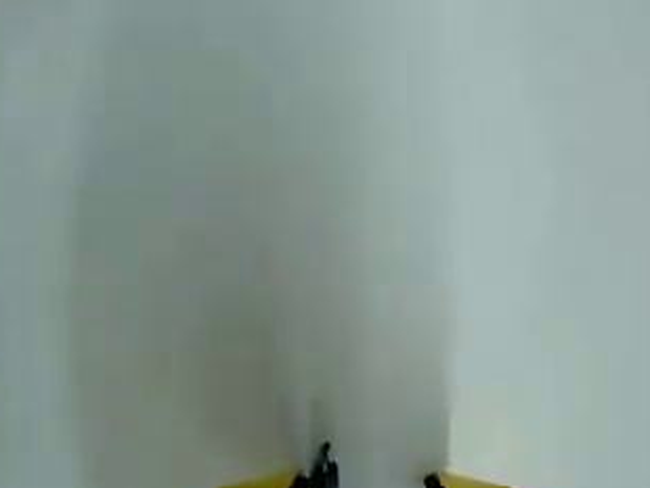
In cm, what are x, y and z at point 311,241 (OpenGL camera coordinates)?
(-0.4, 0.1, -12.8)

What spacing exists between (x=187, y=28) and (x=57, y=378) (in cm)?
13.1

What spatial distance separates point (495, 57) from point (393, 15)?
0.037m

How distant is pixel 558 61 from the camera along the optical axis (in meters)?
0.130

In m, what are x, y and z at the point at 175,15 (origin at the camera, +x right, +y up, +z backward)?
(-0.057, 0.086, -0.143)

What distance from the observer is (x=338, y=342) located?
12.4 centimetres

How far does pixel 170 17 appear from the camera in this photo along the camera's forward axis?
14.3 centimetres

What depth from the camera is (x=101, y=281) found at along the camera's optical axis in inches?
5.20

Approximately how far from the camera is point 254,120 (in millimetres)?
134

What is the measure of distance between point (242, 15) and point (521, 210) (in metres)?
0.115

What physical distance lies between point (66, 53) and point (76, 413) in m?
0.138

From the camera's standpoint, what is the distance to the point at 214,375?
12.5 centimetres

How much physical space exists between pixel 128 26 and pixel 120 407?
13.8 centimetres

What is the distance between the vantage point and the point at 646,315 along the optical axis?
11.7 cm

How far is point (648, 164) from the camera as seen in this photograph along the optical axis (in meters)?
0.123

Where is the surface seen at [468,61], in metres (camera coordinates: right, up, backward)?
(0.046, 0.061, -0.132)

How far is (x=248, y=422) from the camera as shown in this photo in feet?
0.403

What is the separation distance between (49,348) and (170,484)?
6.3 centimetres
